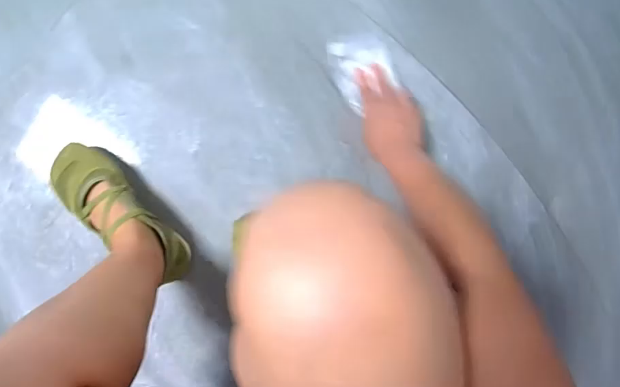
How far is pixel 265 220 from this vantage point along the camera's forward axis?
20.0 centimetres

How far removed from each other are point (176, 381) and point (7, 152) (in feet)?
1.527

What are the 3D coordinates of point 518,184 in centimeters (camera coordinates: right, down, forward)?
(35.7, -3.1, 65.0)

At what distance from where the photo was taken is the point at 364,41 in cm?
59.1

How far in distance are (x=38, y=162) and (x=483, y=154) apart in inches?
27.35

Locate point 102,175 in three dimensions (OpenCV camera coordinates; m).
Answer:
(-0.270, -0.032, 0.505)

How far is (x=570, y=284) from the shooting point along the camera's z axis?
670mm

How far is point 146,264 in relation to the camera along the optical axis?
0.447m

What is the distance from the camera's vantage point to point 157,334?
1.884 feet

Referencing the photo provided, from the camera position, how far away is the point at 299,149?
0.593 metres

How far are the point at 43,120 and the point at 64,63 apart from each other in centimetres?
9.6

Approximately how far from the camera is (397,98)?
560 mm

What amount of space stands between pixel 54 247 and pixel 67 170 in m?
0.141

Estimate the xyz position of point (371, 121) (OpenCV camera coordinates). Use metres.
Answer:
(0.080, -0.093, 0.531)

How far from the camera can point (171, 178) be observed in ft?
1.874

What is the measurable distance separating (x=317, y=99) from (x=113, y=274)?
36.5 centimetres

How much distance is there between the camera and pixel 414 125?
51.3 centimetres
